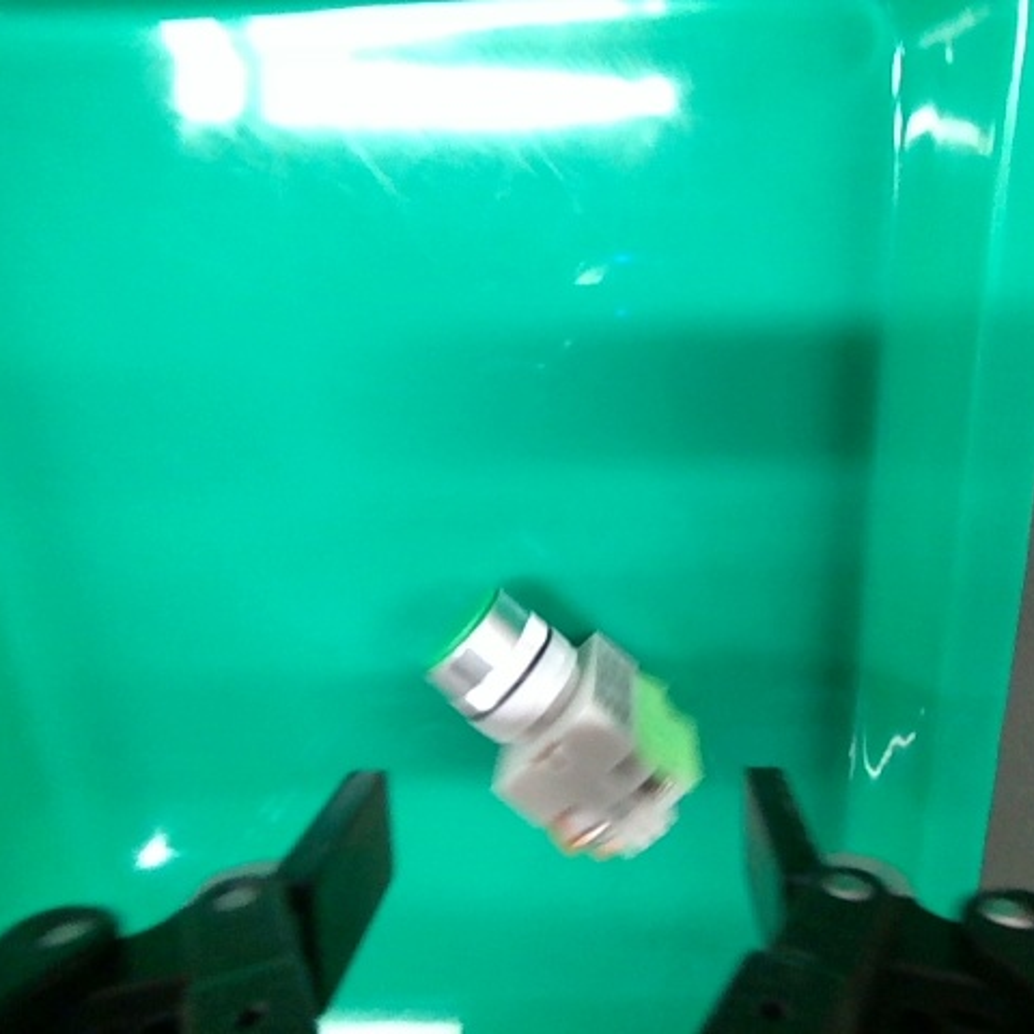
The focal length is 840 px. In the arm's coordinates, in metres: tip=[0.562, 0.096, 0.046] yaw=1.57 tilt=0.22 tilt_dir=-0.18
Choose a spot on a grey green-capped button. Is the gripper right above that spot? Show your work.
Grey green-capped button: pixel (561, 722)
Going straight down, the gripper lands at: (575, 788)
Offset right in the picture ≈ -0.003 m
Offset up in the picture ≈ 0.014 m
Picture right, in the arm's axes = (cos(yaw), sin(yaw)) = (cos(1.57), sin(1.57)) = (0.001, 1.000)
Picture up, in the arm's axes = (-sin(yaw), cos(yaw)) = (-1.000, 0.001)
Move = offset right * picture right + offset up * picture up = -0.003 * (0.001, 1.000) + 0.014 * (-1.000, 0.001) = (-0.014, -0.003) m
Goal = tip + move = (0.562, 0.096) + (-0.014, -0.003) = (0.548, 0.093) m
Distance to move = sqrt((-0.014)^2 + (-0.003)^2) = 0.014 m
Lined up (within 0.02 m)? 0.014 < 0.02, so yes
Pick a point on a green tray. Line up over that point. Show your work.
Green tray: pixel (186, 477)
Going straight down, the gripper lands at: (575, 788)
Offset right in the picture ≈ -0.093 m
Offset up in the picture ≈ 0.063 m
Picture right, in the arm's axes = (cos(yaw), sin(yaw)) = (cos(1.57), sin(1.57)) = (0.001, 1.000)
Picture up, in the arm's axes = (-sin(yaw), cos(yaw)) = (-1.000, 0.001)
Move = offset right * picture right + offset up * picture up = -0.093 * (0.001, 1.000) + 0.063 * (-1.000, 0.001) = (-0.063, -0.093) m
Goal = tip + move = (0.562, 0.096) + (-0.063, -0.093) = (0.499, 0.003) m
Distance to move = sqrt((-0.063)^2 + (-0.093)^2) = 0.112 m
Already lined up (within 0.02 m)? 0.112 >= 0.02, so no
